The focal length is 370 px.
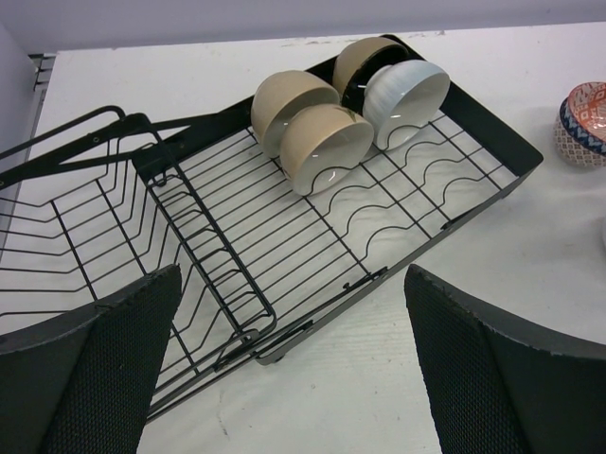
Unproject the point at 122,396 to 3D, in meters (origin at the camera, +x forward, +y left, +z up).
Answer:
(0.099, 0.050, -0.045)

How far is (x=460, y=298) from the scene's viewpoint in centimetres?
10.1

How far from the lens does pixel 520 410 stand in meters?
0.07

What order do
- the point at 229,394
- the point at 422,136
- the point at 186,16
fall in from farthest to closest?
the point at 186,16 > the point at 422,136 > the point at 229,394

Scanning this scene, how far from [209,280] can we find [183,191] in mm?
153

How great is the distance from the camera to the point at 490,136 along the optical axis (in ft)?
1.58

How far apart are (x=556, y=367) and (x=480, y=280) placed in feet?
1.37

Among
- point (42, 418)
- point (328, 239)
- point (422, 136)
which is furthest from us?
point (422, 136)

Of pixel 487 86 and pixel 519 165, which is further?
pixel 487 86

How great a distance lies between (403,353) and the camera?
0.40 meters

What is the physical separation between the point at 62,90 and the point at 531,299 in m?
0.72

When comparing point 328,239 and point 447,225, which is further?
point 328,239

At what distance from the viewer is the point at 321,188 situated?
47.6 centimetres

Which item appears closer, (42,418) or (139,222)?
(42,418)

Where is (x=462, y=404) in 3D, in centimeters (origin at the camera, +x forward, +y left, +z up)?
(9.3, -3.9, -4.4)

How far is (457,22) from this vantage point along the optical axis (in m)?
0.65

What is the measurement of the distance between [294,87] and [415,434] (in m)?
0.39

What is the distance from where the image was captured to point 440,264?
1.478 ft

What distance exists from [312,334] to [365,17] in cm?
53.1

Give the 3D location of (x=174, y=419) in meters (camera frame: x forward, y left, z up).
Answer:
(0.367, 0.135, -0.191)

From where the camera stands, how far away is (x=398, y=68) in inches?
16.90

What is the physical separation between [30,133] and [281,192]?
0.41 metres

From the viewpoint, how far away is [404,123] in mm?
475
